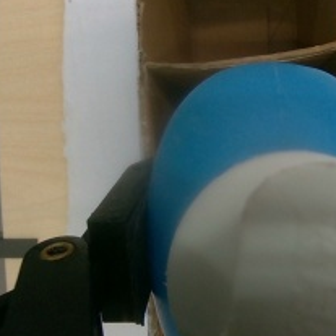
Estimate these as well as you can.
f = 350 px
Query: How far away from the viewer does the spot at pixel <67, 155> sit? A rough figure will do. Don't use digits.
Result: Three hundred seventy-one millimetres.
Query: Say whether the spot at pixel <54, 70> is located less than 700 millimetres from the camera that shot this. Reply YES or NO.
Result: YES.
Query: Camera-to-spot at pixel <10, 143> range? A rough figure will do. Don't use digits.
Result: Three hundred ninety-five millimetres.
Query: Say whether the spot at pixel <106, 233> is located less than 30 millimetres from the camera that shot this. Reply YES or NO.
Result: NO.
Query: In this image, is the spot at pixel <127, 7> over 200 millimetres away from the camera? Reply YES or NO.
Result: YES.
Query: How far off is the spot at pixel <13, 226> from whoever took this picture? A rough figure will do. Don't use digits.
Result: Four hundred two millimetres.
